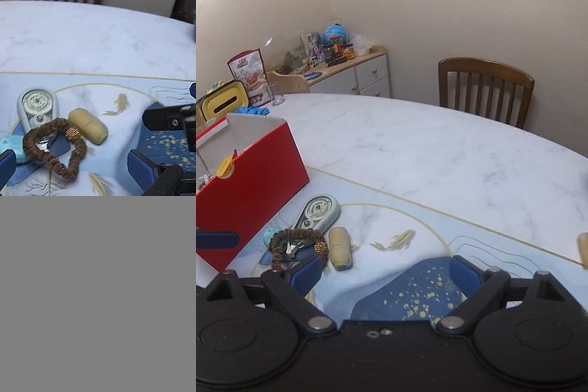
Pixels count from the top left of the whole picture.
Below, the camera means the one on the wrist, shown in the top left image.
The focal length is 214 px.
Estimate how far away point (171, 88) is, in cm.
32.5
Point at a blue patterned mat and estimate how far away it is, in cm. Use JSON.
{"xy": [159, 139], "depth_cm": 25.1}
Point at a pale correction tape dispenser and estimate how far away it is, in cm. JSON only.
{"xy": [37, 108], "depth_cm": 25.1}
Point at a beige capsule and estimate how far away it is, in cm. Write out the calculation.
Location: (88, 129)
Endpoints: (71, 110), (105, 140)
Apparent size = √((105 − 71)² + (140 − 110)²) = 45 px
Physical size ≈ 5.2 cm
Distance = focal length × physical size / apparent size = 214 × 5.2 / 45 = 24.7 cm
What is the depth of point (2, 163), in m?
0.118
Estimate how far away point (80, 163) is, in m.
0.222
